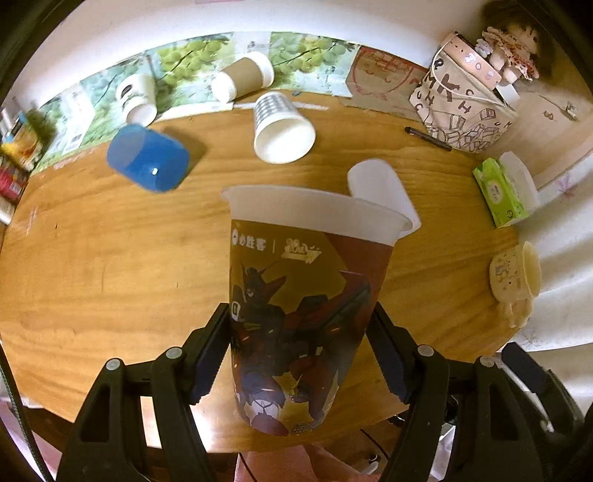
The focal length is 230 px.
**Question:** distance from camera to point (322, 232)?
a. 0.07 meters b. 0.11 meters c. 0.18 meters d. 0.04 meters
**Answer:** a.

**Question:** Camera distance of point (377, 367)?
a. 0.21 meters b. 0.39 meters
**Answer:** a.

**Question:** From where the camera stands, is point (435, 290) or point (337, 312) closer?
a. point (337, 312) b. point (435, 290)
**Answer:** a.

